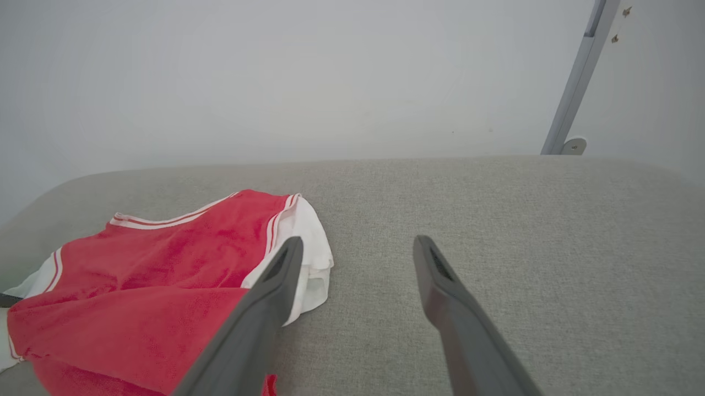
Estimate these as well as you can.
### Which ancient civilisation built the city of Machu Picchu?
The Inca

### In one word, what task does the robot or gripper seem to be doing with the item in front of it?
Folding

### What's the range from the camera to the pale wall at 275,72? [centimeters]
47.7 cm

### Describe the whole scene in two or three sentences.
A red and white piece of fabric lies partly folded on a grey surface, towards the left. Two dark gripper fingers reach in from the bottom of the view. Behind the surface is a plain pale wall, with a grey metal-looking strip at the upper right.

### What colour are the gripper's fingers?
The gripper's fingers are dark grey.

